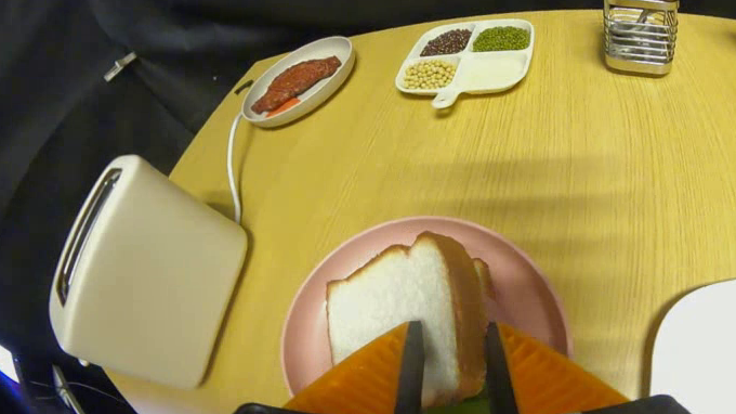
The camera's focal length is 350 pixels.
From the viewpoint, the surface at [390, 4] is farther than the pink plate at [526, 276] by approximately 32.9 centimeters.
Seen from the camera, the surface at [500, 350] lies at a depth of 11.2 centimeters.
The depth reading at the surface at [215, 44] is 76.2 centimeters.
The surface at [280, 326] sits 29.3 centimeters from the camera.
